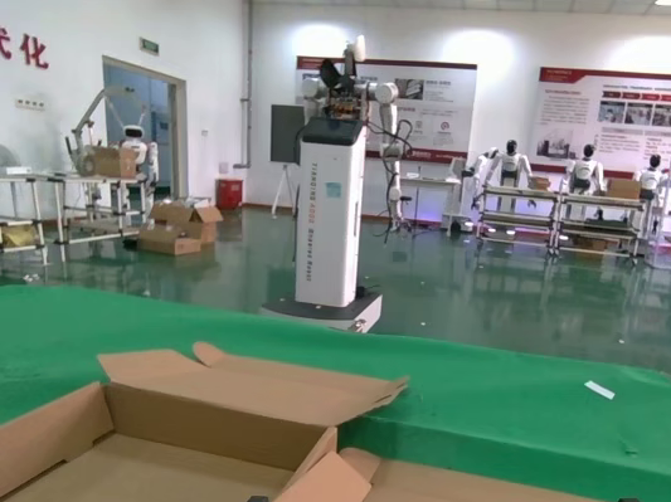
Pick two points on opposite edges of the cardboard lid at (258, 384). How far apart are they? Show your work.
Actual size ≈ 32.7 cm
Opposite edges: (98, 357), (381, 406)
Size in pixels = √((381 - 98)² + (406 - 357)²) = 287 px
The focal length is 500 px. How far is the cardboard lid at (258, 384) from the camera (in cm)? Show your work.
Depth = focal length × actual size / size in pixels = 500 × 32.7 / 287 = 57.0 cm
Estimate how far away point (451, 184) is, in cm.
628.3
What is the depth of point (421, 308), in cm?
361.4
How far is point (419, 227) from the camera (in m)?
6.504
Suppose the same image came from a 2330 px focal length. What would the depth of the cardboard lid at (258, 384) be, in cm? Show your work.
Depth = focal length × actual size / size in pixels = 2330 × 32.7 / 287 = 265.5 cm
